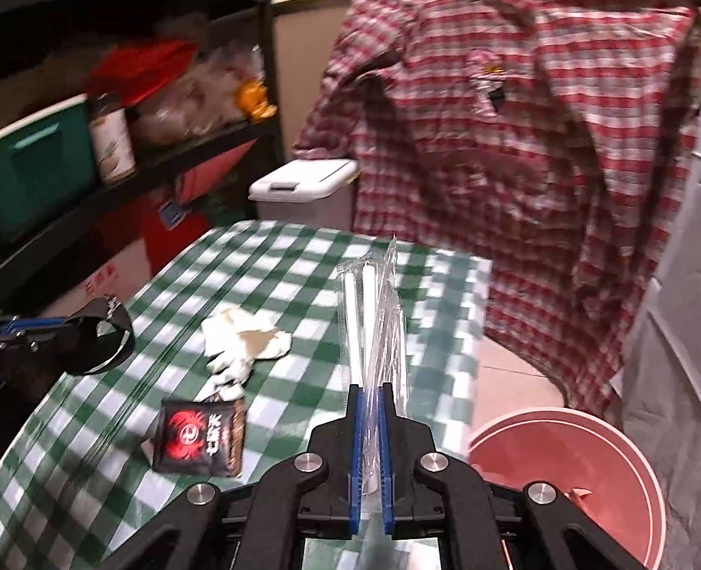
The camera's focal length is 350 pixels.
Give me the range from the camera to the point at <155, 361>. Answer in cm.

34.9

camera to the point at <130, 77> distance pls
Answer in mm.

441

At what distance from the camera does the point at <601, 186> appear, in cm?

39.6

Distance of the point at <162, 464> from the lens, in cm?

24.1

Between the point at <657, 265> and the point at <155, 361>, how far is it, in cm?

66.2

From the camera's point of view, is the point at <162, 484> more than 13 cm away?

yes

